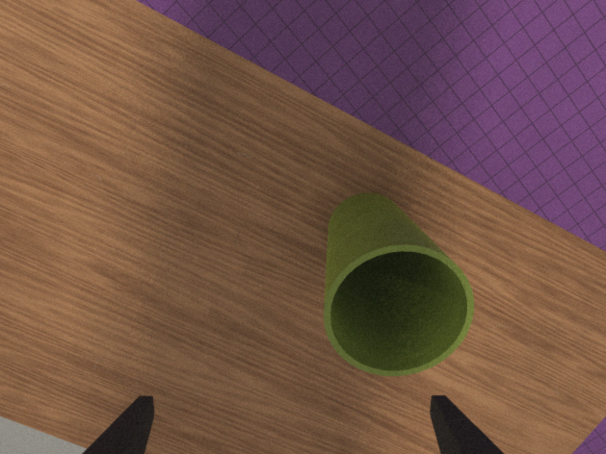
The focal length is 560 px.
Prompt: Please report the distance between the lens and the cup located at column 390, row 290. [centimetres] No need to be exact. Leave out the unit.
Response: 32

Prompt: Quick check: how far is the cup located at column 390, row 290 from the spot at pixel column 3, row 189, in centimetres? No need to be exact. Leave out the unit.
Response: 23

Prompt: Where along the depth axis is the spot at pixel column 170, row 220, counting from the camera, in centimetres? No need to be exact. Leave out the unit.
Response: 34

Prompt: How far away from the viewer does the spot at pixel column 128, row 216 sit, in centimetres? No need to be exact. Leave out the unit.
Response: 34

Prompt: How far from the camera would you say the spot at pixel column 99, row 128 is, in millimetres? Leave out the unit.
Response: 315

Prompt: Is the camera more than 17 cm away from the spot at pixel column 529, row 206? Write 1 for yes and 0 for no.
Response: 1

